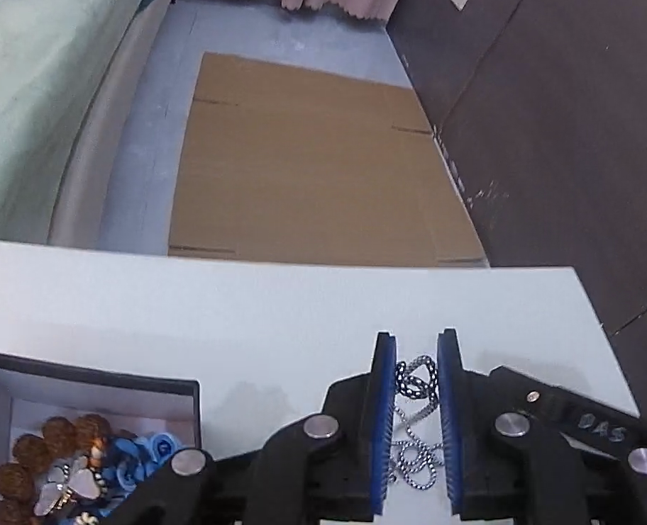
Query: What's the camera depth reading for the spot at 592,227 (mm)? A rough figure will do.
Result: Along the camera's viewing axis, the spot at 592,227 is 683 mm out.
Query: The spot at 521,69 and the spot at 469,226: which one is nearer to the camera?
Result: Of the spot at 521,69 and the spot at 469,226, the lower depth value goes to the spot at 521,69.
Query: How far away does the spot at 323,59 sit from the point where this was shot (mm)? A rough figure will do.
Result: The camera sees the spot at 323,59 at a depth of 1301 mm.
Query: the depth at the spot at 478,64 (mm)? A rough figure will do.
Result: In camera coordinates, the spot at 478,64 has a depth of 1012 mm.
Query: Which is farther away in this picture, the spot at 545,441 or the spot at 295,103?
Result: Checking the spot at 545,441 against the spot at 295,103, the farther from the camera turns out to be the spot at 295,103.
